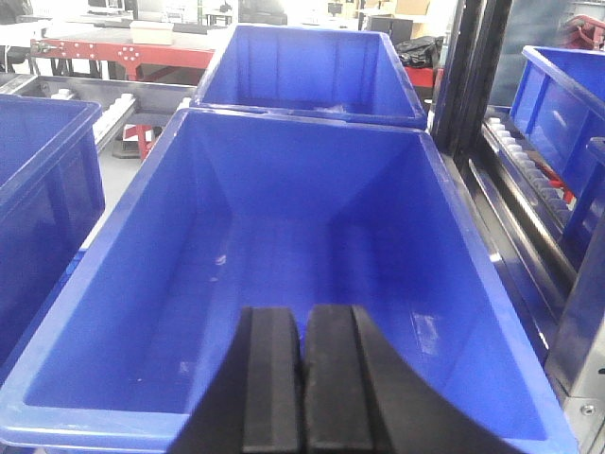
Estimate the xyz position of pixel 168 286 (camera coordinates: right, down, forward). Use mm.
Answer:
(-168, 94, 590)

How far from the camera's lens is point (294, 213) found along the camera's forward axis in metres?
0.738

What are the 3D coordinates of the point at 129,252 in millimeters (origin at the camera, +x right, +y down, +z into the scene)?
(-166, 39, 450)

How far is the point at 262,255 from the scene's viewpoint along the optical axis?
2.194 ft

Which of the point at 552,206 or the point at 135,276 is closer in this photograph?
the point at 135,276

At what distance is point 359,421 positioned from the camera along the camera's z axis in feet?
0.253

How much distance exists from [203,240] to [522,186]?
59.6 centimetres

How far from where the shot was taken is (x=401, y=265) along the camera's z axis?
0.662 meters

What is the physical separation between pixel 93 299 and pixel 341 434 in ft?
1.151

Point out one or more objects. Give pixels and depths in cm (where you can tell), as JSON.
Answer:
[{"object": "red-framed table", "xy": [123, 48]}, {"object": "empty blue bin", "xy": [161, 275], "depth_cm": 55.6}]

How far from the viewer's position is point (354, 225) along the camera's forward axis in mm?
742

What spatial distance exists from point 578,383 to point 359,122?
0.413 meters

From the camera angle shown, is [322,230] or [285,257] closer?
[285,257]

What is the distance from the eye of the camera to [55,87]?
113.7cm

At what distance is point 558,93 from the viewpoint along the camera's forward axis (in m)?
0.956

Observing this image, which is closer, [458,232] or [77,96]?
[458,232]

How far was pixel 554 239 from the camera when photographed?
74.1cm

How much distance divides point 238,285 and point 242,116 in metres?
0.235
